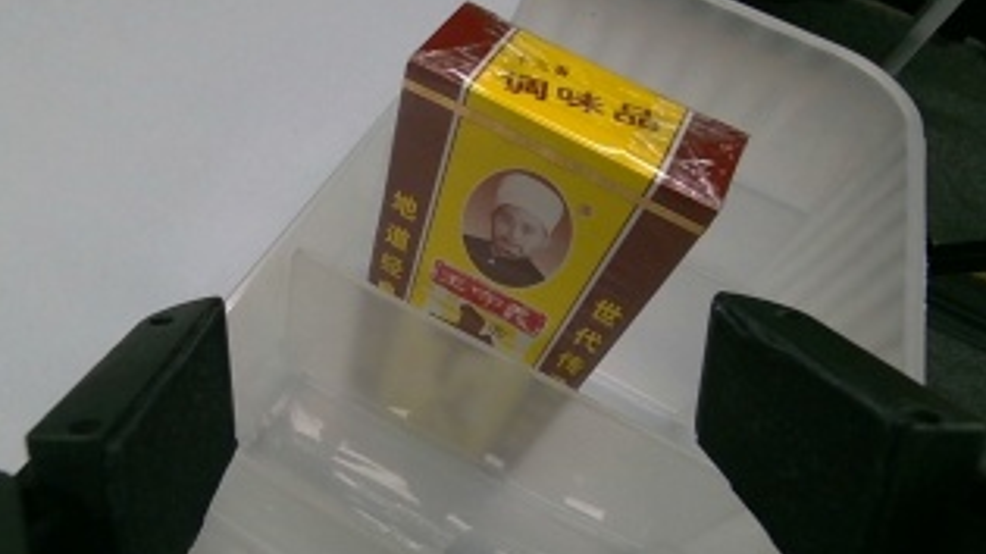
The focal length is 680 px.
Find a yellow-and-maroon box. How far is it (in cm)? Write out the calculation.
Location: (558, 173)
Edge pixels: (395, 135), (675, 267)
Apparent size = √((675 - 395)² + (267 - 135)²) = 310 px
Physical size ≈ 6.0 cm
Distance from the camera = focal length · physical size / apparent size = 680 · 6.0 / 310 = 13.2 cm
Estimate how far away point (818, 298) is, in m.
0.20
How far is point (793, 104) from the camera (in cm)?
22.9
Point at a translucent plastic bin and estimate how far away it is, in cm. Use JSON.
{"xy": [467, 514], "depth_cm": 20.4}
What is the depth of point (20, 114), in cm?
26.3
